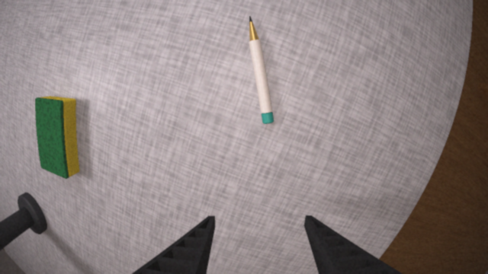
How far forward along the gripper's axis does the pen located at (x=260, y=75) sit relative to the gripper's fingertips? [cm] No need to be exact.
Looks like 6 centimeters.
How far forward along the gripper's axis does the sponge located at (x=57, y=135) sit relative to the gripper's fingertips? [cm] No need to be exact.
Looks like 6 centimeters.
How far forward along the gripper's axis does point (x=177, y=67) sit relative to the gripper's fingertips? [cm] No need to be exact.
Looks like 8 centimeters.
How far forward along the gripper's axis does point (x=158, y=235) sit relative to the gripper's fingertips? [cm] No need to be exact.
Looks like 8 centimeters.
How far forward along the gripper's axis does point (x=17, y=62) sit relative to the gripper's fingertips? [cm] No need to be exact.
Looks like 9 centimeters.
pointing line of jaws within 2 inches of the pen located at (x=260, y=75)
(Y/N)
N
